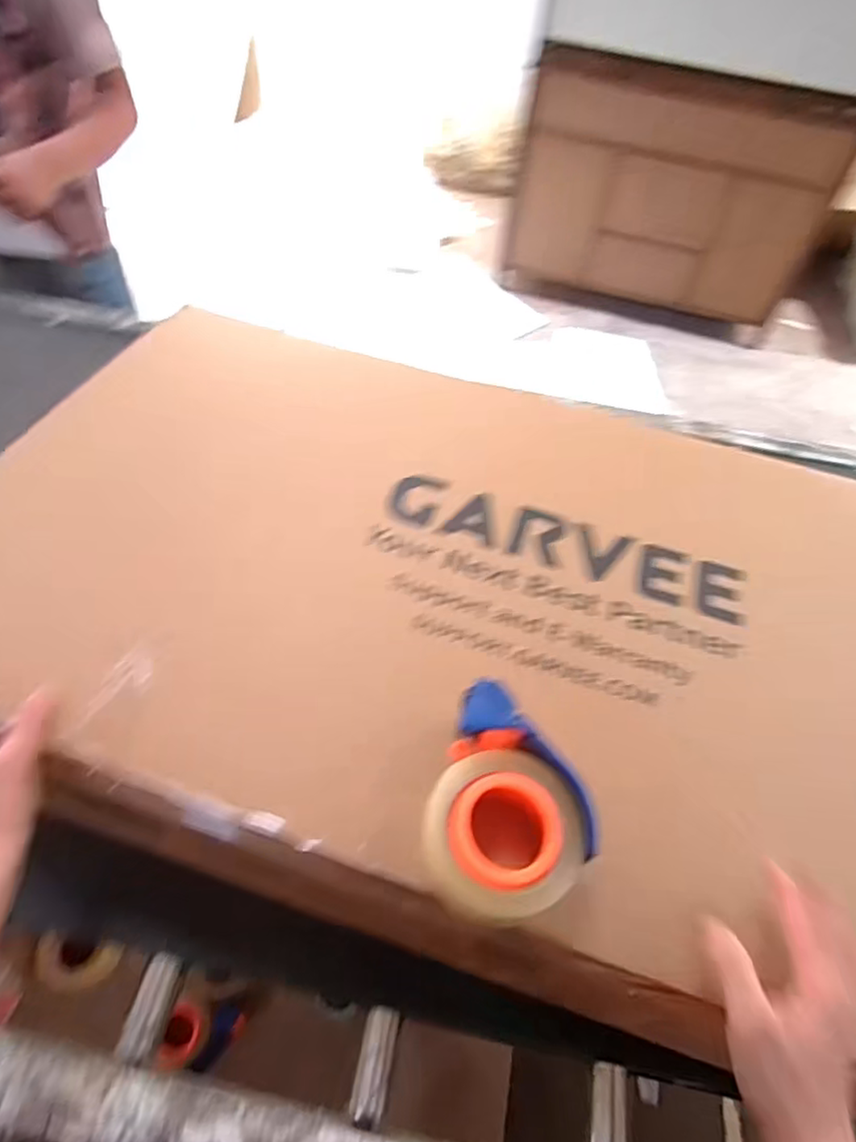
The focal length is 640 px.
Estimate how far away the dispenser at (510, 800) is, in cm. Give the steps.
Opposite edges: (499, 682), (499, 923)
True span ≈ 17.0 cm
Span in the image = 923 - 682 = 241 px
Depth = focal length * true span / span in the image = 640 * 17.0 / 241 = 45.1 cm
